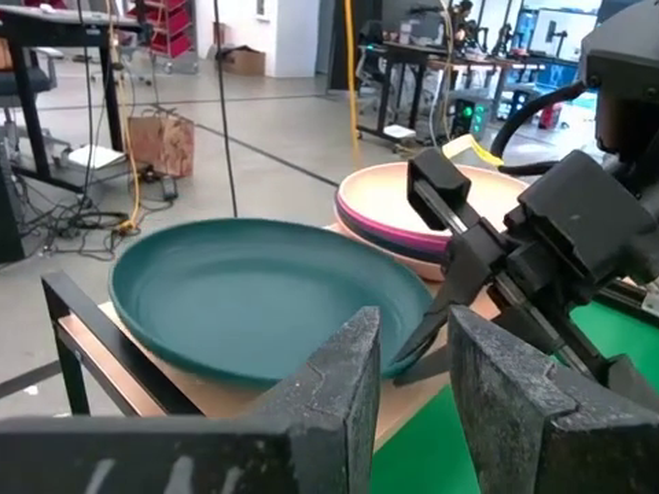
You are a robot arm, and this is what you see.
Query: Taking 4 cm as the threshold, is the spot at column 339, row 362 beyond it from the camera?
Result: Yes.
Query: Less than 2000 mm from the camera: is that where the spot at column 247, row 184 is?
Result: No.
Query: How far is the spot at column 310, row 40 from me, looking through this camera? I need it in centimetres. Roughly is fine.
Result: I'd say 616 cm.
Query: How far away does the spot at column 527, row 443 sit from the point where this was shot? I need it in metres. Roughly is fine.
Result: About 0.06 m from the camera.
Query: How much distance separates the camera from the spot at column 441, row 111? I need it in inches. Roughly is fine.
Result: I'd estimate 175 in.
